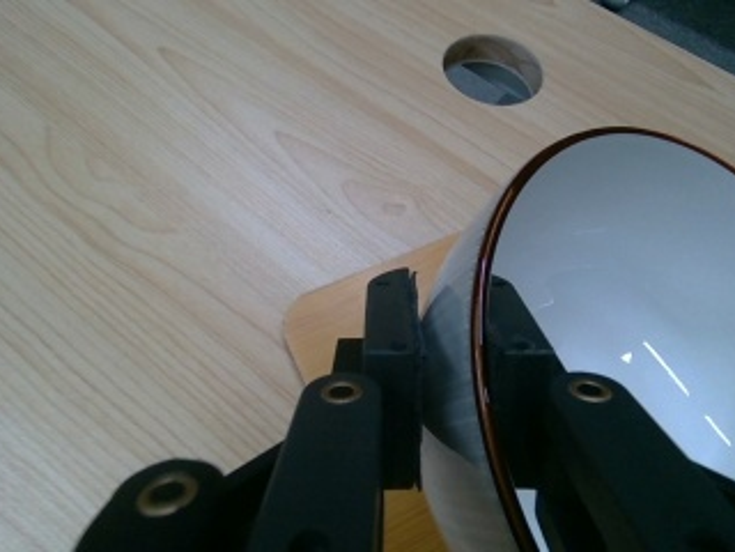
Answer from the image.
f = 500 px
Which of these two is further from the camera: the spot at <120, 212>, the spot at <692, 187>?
spot at <120, 212>
